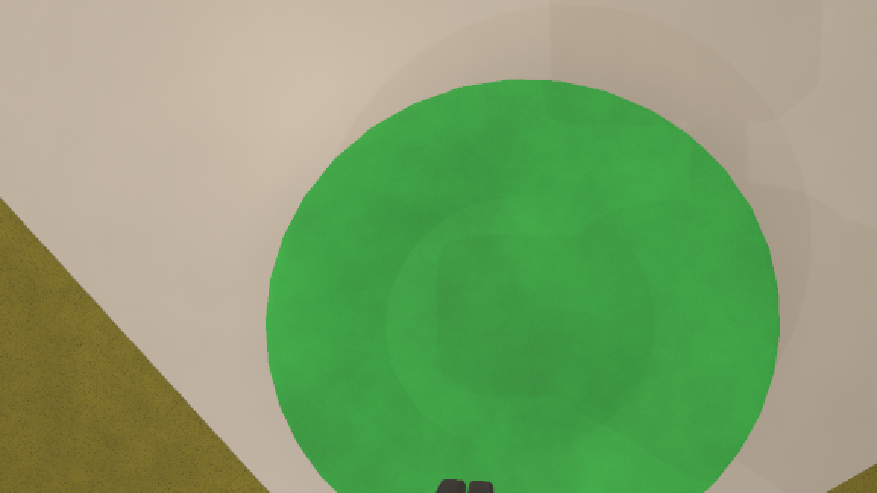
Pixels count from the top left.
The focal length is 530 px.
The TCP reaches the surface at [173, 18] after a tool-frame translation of 134 mm left, 122 mm up and 131 mm forward.
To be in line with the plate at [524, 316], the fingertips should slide 13 mm right.
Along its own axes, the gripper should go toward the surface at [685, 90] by 81 mm right and 94 mm up.
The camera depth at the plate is 247 mm.
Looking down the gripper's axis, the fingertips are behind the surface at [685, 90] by 142 mm.
